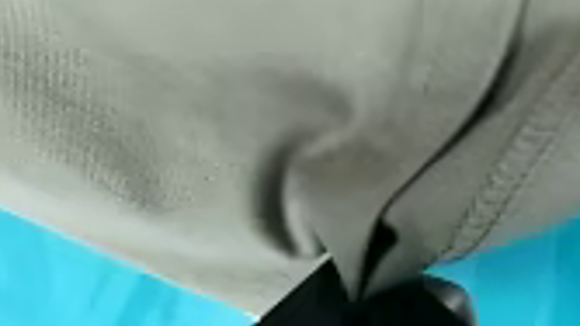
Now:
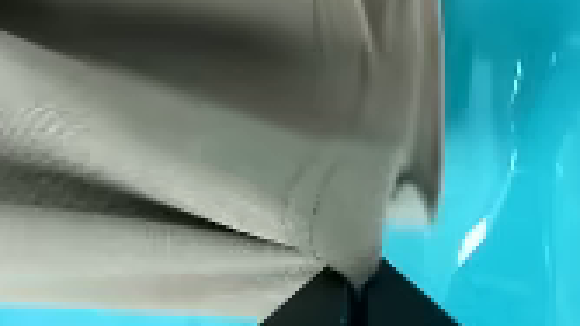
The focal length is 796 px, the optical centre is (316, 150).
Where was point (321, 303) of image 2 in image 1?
on the gripper
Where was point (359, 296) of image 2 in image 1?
on the gripper
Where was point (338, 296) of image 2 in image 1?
on the gripper
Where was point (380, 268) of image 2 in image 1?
on the gripper
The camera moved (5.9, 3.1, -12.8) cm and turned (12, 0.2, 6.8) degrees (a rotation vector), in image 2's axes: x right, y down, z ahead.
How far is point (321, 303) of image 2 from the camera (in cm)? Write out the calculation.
In image 1: it moves with the camera, so can't triangulate
Depth by eye ≈ 13.9 cm
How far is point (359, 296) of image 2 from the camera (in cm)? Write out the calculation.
In image 1: it moves with the camera, so can't triangulate
Depth by eye ≈ 14.7 cm
